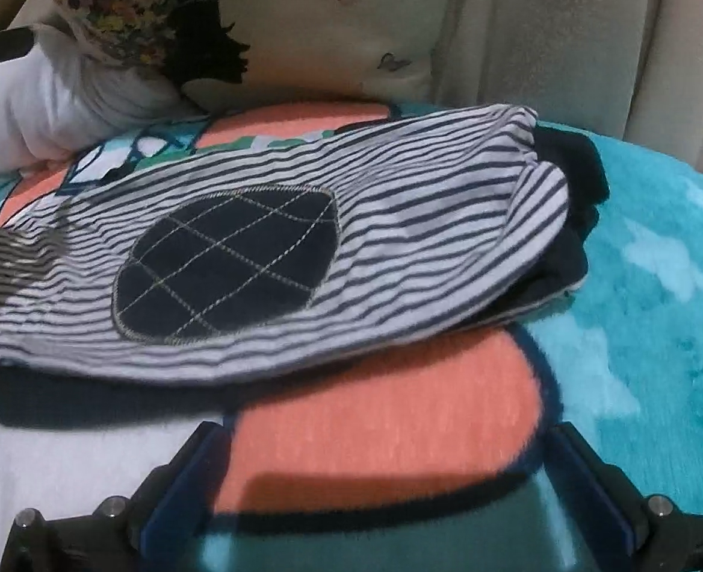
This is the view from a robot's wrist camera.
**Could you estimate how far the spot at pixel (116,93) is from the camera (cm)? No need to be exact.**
Roughly 24 cm

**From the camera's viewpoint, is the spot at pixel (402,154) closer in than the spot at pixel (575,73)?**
Yes

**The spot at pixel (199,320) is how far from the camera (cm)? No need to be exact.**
Roughly 13 cm

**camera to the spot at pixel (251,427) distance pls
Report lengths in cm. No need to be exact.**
Roughly 11 cm

